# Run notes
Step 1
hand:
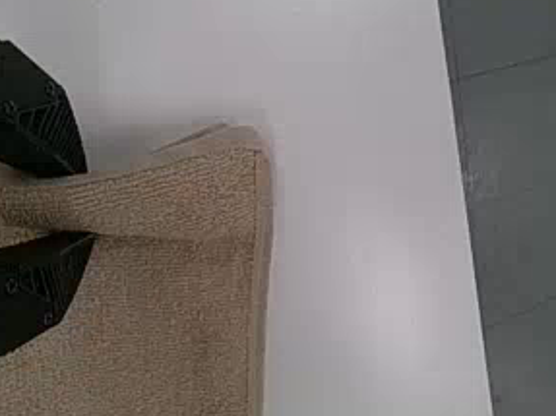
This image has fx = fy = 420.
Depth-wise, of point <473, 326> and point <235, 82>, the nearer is point <235, 82>.
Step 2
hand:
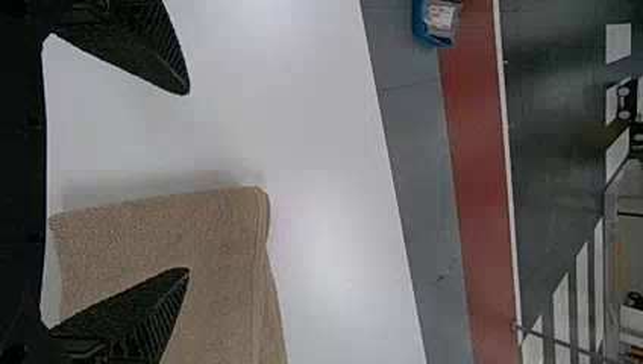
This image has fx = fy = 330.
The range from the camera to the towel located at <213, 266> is 30.3 cm.
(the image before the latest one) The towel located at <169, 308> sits 20.9 cm from the camera.
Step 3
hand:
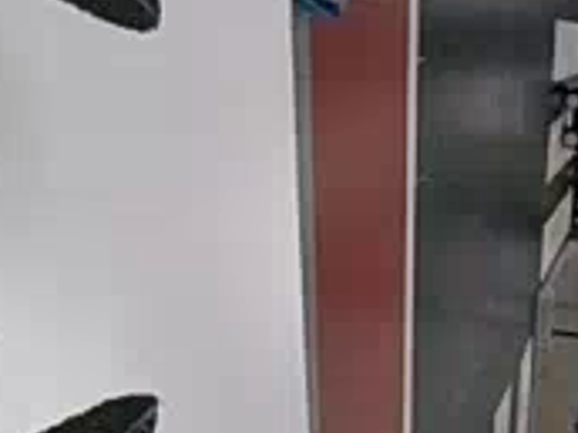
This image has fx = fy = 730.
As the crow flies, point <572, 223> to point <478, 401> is 395.3 cm.
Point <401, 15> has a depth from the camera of 277.8 cm.
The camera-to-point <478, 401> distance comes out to 458.7 cm.
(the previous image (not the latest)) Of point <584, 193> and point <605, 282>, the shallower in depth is point <584, 193>.
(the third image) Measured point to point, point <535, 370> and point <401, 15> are 452.7 cm apart.
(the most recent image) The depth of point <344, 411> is 265.8 cm.
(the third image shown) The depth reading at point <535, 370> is 631.1 cm.
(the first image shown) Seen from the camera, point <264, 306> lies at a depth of 22.6 cm.
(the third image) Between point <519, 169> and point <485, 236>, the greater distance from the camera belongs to point <519, 169>.
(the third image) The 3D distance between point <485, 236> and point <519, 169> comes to 94.2 cm.
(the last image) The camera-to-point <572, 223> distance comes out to 781.9 cm.
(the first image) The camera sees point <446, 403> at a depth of 29.8 cm.
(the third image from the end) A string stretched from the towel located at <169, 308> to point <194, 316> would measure 1.4 cm.
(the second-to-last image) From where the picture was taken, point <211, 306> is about 30.7 cm away.
